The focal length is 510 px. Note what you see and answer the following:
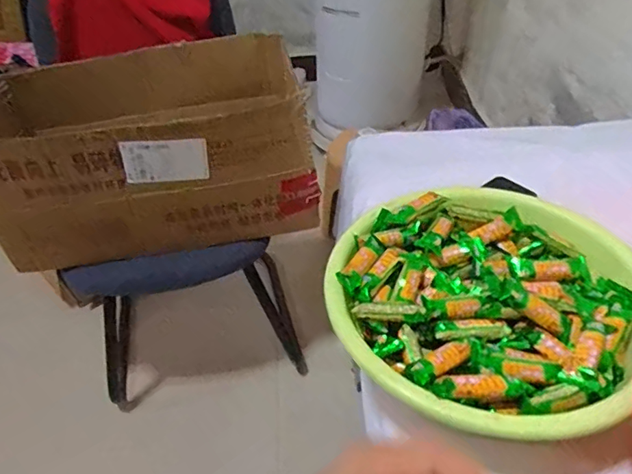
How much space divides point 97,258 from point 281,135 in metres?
0.40

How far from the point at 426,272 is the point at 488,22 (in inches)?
55.10

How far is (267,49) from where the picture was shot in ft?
3.16

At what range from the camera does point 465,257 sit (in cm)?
61.8

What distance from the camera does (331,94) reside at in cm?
179.3

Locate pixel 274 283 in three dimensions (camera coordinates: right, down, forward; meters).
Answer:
(-0.110, 0.120, 1.320)

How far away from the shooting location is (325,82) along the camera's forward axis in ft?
5.78

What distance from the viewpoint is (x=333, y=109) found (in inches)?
72.40

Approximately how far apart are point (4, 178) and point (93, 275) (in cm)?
23.9

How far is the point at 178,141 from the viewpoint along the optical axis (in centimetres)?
74.7

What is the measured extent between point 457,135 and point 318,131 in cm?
94.0

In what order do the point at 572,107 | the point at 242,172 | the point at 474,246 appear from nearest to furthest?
1. the point at 474,246
2. the point at 242,172
3. the point at 572,107

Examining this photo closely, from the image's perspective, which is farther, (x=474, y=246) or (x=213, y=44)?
(x=213, y=44)

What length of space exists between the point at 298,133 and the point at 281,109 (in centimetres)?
5.4

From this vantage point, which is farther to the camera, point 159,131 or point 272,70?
point 272,70

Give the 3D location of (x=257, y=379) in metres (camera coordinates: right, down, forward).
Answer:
(-0.139, 0.338, 1.203)

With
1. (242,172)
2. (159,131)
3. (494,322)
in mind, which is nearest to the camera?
(494,322)

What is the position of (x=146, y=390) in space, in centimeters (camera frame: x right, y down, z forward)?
(-41.6, 37.5, 121.7)

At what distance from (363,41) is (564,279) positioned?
4.145 ft

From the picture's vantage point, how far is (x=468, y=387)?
18.61 inches

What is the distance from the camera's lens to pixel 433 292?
58.2 centimetres

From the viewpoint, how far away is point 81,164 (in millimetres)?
747

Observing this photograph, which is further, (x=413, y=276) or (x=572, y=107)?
(x=572, y=107)
